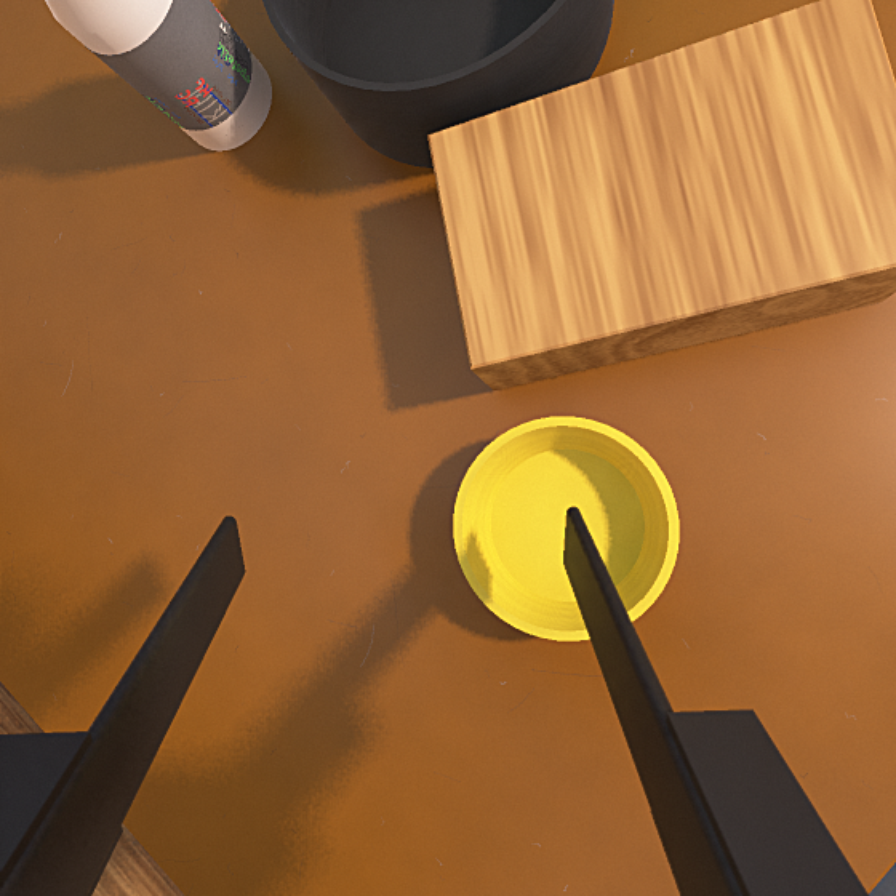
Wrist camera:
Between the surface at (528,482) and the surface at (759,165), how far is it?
4.5 inches
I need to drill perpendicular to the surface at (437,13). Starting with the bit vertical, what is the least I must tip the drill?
0 deg
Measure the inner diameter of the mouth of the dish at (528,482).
2.5 inches
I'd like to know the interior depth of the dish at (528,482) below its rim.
0.7 inches
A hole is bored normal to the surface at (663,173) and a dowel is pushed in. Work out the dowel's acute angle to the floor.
90 deg
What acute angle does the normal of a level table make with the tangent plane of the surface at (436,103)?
1 deg
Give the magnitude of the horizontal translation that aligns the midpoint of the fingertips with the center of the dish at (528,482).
1.6 inches
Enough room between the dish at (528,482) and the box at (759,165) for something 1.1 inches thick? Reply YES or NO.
NO
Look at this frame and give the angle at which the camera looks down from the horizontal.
74 deg
